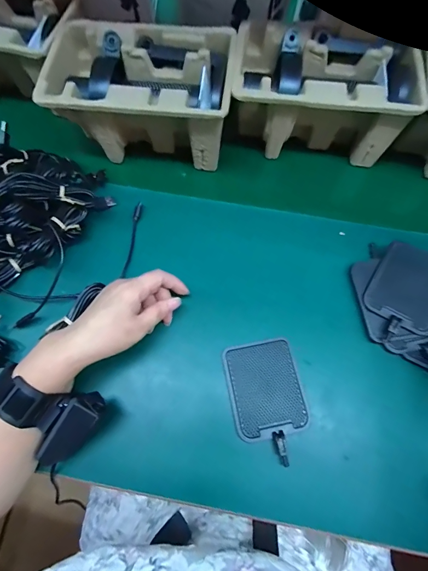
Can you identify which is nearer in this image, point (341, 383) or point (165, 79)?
point (341, 383)

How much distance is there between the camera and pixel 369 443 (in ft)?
1.05

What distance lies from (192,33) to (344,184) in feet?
0.99

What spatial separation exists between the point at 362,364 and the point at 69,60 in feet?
1.75

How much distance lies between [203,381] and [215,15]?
0.54 m

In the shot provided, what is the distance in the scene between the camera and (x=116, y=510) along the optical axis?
1.272 ft

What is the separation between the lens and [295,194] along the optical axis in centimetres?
52.3

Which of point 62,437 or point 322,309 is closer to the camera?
point 62,437

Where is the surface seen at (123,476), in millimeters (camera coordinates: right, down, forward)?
(-97, 205, 332)

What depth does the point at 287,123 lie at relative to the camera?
0.40 meters

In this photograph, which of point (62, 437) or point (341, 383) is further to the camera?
point (341, 383)

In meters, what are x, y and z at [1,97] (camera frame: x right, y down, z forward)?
(-0.346, -0.306, 0.505)

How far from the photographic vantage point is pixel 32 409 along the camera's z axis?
0.886 ft

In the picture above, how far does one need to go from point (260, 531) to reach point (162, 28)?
0.58 metres

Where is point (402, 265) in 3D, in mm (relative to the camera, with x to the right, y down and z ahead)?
(224, -24, 368)

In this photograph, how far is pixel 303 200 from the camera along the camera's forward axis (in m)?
0.53

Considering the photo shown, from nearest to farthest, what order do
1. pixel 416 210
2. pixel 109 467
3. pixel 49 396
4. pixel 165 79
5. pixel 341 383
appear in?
pixel 49 396
pixel 109 467
pixel 341 383
pixel 165 79
pixel 416 210

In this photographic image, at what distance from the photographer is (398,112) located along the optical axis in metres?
0.36

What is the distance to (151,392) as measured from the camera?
0.36m

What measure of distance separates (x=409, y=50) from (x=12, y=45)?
496 millimetres

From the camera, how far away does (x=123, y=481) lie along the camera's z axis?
13.04 inches

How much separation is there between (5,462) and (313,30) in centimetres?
58.4

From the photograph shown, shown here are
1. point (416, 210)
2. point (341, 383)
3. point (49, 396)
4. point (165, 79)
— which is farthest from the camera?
point (416, 210)
